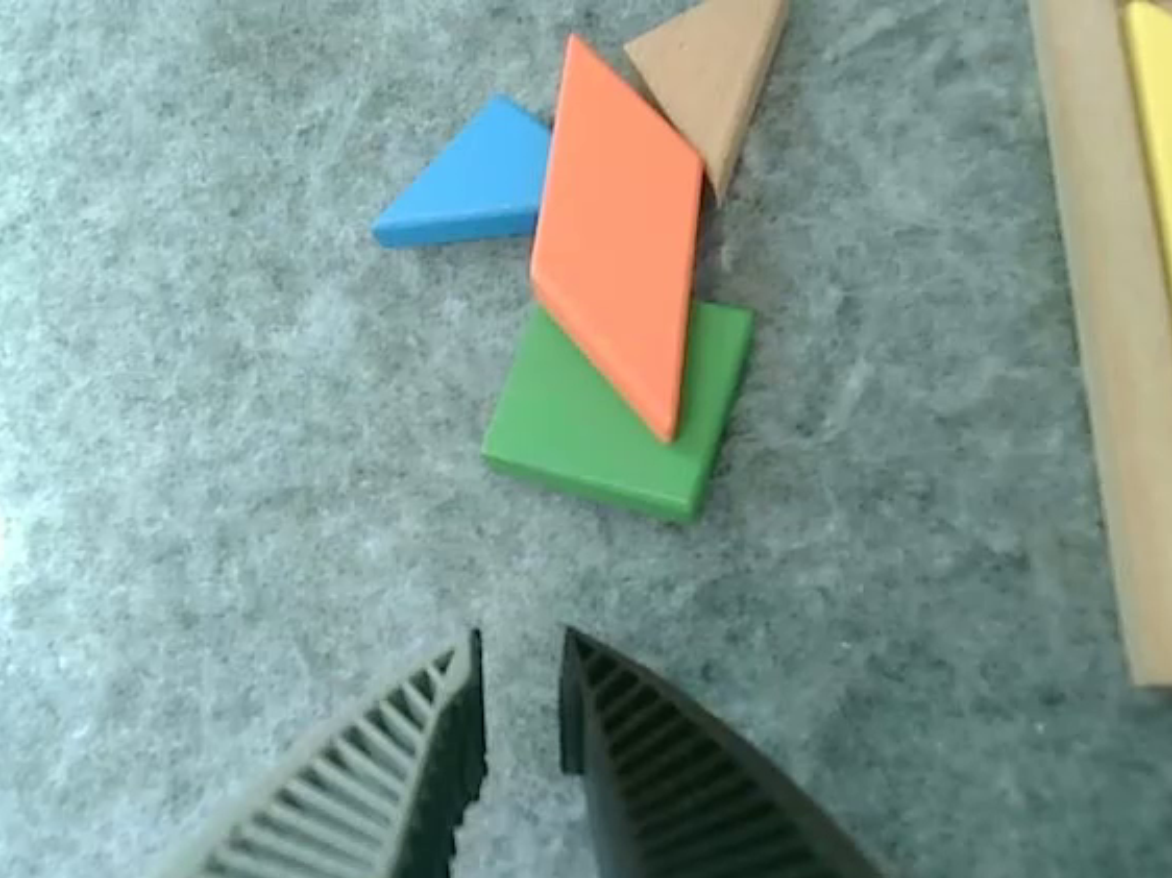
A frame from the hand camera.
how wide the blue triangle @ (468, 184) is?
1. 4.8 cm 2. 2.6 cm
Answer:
2
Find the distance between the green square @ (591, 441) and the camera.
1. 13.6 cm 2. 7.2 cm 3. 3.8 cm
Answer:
1
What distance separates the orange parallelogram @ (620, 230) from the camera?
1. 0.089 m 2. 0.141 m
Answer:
2
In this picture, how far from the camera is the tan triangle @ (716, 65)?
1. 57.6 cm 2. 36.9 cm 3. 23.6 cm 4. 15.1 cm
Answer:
4
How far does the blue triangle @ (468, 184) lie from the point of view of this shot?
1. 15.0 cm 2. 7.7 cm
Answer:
1
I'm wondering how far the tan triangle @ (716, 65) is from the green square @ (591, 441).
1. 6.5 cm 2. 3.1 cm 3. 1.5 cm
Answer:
1
